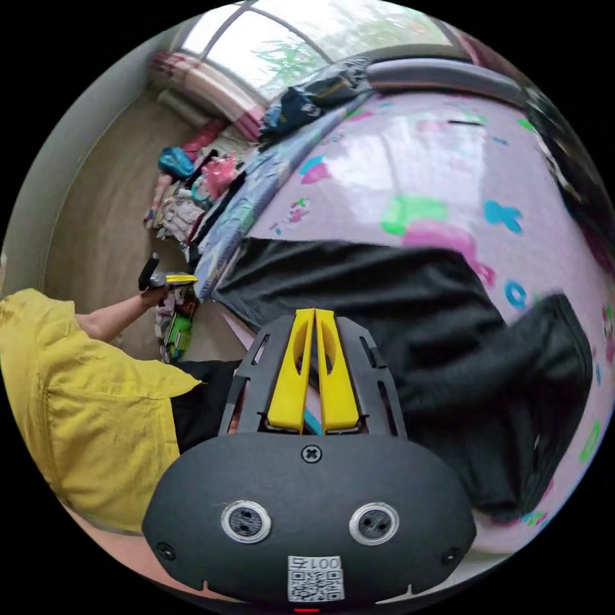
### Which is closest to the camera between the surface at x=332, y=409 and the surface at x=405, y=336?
surface at x=332, y=409

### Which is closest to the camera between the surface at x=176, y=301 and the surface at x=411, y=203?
surface at x=411, y=203

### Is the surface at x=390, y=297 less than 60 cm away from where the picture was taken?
yep

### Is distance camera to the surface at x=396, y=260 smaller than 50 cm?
yep

